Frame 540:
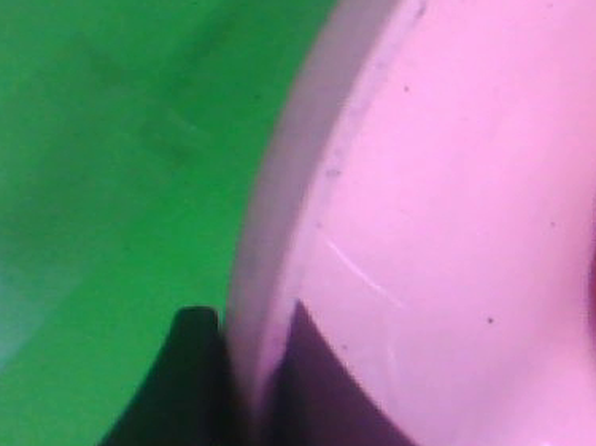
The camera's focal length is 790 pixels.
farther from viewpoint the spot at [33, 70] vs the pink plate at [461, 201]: spot at [33, 70]
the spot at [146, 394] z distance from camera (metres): 0.090
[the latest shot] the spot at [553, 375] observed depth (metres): 0.168
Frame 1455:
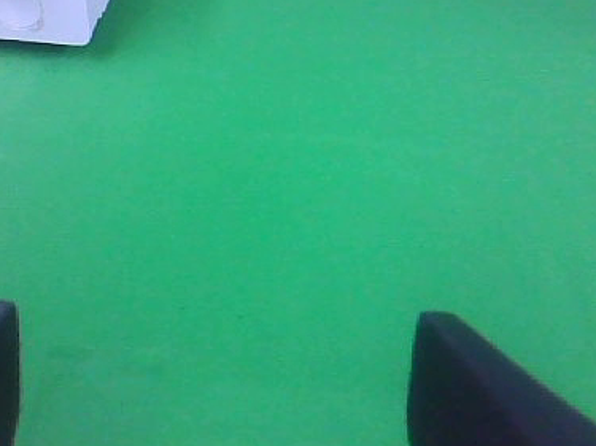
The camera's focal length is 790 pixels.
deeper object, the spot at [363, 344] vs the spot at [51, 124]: spot at [51, 124]
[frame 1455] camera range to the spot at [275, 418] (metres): 0.377
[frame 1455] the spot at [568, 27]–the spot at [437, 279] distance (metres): 0.258
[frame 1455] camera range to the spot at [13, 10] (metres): 0.478
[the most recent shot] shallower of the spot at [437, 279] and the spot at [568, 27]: spot at [437, 279]
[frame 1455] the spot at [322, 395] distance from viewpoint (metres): 0.387
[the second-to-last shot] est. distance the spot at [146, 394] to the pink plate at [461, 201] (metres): 0.075
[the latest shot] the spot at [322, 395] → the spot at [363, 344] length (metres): 0.036
